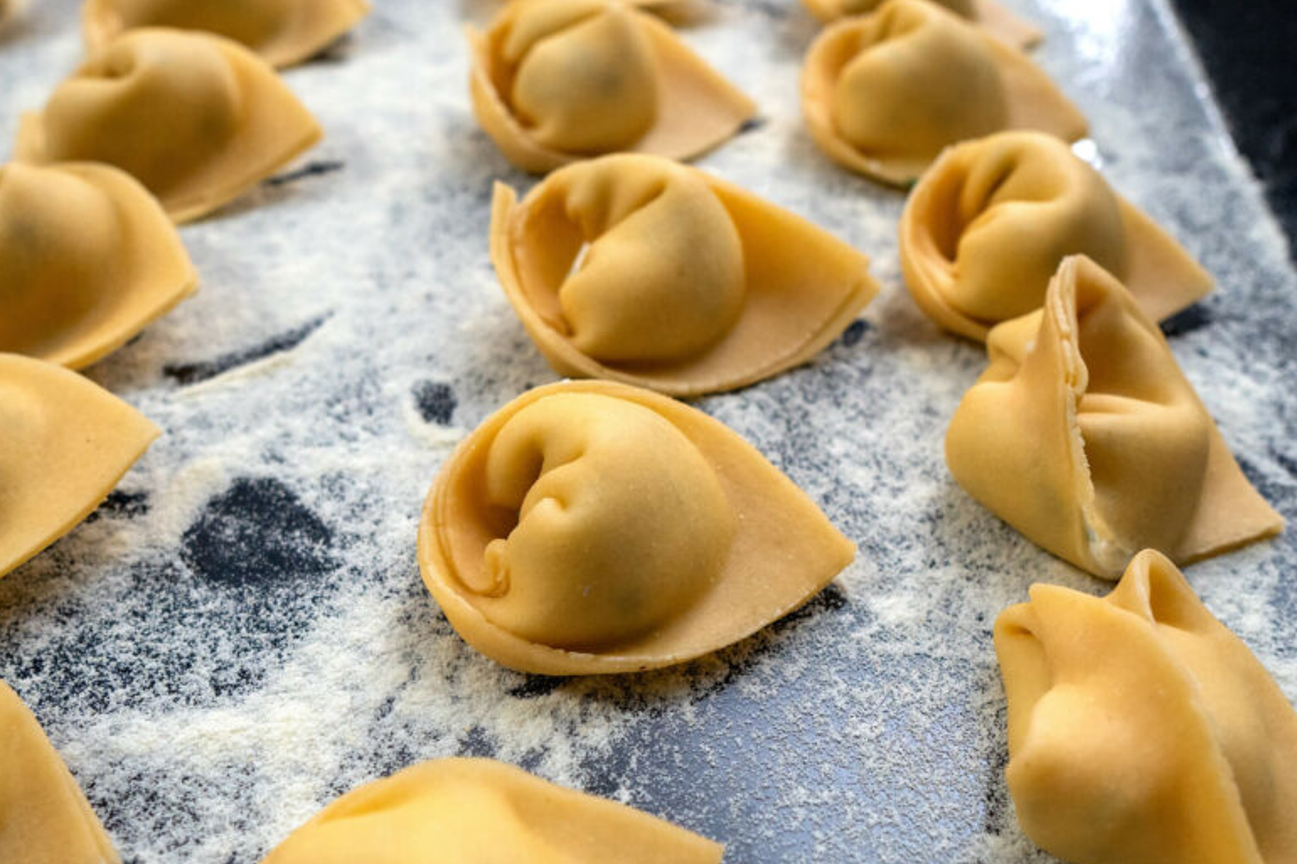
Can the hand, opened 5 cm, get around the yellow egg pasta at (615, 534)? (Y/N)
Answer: Y
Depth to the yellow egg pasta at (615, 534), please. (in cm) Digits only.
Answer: 22
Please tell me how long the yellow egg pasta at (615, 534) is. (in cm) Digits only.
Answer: 5
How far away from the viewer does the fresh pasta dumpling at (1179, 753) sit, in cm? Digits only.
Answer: 20
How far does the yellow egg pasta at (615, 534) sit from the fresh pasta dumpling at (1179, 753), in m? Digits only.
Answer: 0.07
